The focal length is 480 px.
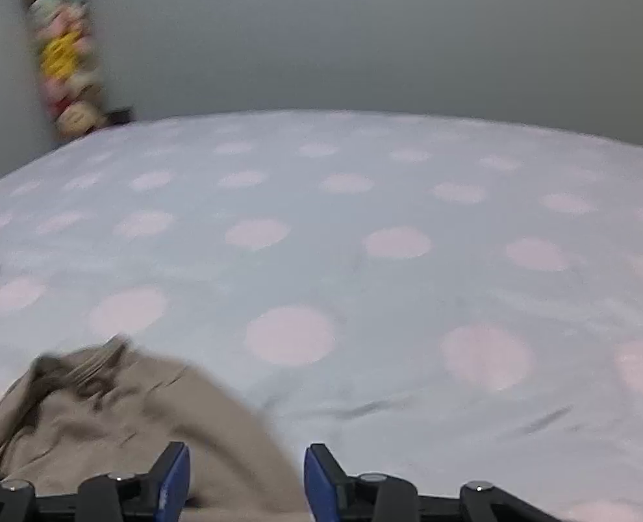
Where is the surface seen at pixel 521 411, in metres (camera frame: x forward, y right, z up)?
(0.286, 0.133, -0.092)

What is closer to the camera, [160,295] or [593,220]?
[160,295]

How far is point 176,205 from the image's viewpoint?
2.025ft

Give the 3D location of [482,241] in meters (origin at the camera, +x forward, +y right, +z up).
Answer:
(0.500, 0.172, 0.025)

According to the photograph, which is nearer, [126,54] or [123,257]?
[123,257]

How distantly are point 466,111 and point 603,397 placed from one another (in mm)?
1641

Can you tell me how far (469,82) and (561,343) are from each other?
1590 millimetres

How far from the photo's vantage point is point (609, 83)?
1.568m

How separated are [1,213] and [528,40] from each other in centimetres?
177.0

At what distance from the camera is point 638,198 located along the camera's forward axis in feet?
2.091

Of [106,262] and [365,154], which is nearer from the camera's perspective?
[106,262]

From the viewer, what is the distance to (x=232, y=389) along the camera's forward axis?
31.4 centimetres

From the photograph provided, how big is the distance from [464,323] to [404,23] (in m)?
1.616

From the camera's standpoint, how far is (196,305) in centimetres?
40.6

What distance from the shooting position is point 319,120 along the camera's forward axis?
102.9 centimetres

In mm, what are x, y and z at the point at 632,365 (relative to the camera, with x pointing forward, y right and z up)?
(320, 249, -70)

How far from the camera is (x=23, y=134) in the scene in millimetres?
1766

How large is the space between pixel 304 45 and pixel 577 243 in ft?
5.083

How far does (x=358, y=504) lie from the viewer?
0.275 ft

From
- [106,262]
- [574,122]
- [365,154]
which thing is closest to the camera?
[106,262]

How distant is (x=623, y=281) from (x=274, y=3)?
1.709m

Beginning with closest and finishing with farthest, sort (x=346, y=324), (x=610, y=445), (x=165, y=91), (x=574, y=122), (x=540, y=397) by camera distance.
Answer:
(x=610, y=445) < (x=540, y=397) < (x=346, y=324) < (x=574, y=122) < (x=165, y=91)

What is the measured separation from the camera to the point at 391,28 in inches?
66.17
